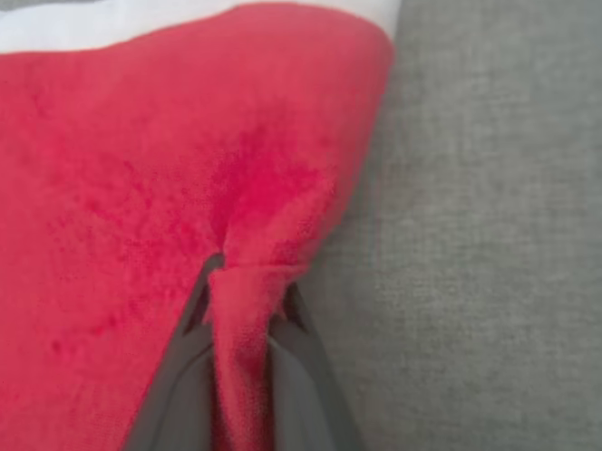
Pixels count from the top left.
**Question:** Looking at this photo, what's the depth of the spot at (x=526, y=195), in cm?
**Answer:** Looks like 9.8 cm.

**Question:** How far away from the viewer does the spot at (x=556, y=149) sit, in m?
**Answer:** 0.097 m, roughly.

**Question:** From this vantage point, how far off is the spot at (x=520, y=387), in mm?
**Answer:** Estimated at 93 mm.

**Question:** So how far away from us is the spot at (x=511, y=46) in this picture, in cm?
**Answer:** About 10.4 cm from the camera.

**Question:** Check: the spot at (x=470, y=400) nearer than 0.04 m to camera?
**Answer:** No.

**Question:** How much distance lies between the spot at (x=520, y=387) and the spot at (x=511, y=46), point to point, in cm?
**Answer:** Looks like 7.2 cm.

